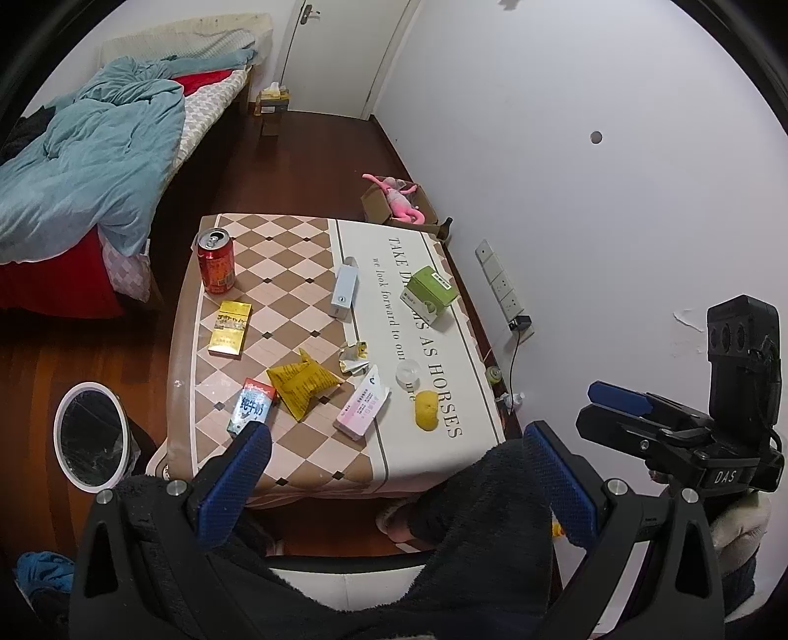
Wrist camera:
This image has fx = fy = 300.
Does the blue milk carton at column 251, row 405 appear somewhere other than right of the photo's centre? Yes
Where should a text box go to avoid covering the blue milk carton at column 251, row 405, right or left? Right
